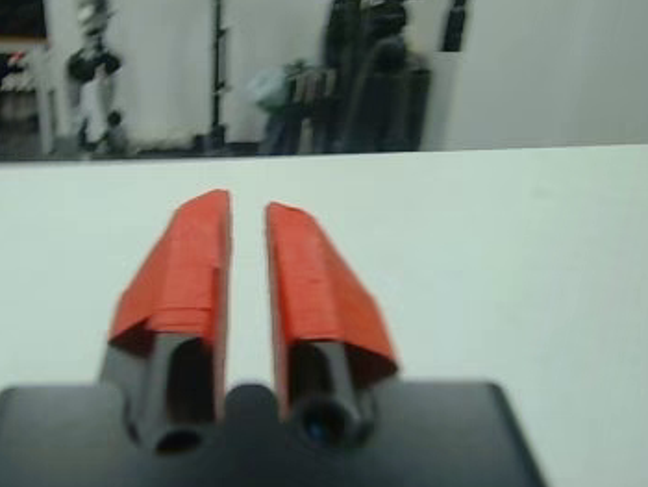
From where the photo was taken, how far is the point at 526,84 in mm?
2816

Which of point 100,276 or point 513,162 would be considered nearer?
point 100,276

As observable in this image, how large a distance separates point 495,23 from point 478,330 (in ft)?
8.84

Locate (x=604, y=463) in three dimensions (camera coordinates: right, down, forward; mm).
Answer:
(106, 85, 226)

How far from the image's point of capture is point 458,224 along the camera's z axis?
0.49 metres

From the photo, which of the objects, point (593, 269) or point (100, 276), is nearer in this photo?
point (100, 276)

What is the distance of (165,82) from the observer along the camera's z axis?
10.601ft

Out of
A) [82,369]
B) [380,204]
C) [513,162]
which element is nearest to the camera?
[82,369]

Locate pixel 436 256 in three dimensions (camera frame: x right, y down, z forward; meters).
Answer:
(0.081, 0.010, 0.421)

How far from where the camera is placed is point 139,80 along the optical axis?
321.0 cm

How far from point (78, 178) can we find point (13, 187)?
0.07 metres

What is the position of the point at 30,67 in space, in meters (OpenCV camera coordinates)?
(-1.917, -1.158, 3.473)

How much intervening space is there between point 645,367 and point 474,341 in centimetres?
8.1

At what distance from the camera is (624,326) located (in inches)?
13.41

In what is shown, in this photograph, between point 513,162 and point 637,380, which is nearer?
point 637,380

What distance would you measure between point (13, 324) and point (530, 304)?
0.30 meters

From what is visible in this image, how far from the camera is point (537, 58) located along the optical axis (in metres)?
2.78

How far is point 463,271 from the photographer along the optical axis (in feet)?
1.31

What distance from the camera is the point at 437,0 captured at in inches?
102.04

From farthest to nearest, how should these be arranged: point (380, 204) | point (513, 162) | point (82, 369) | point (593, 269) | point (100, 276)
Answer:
point (513, 162) > point (380, 204) > point (593, 269) > point (100, 276) > point (82, 369)

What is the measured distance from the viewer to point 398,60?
7.474 feet

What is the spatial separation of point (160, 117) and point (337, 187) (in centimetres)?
296.9

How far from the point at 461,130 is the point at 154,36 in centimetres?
178.3
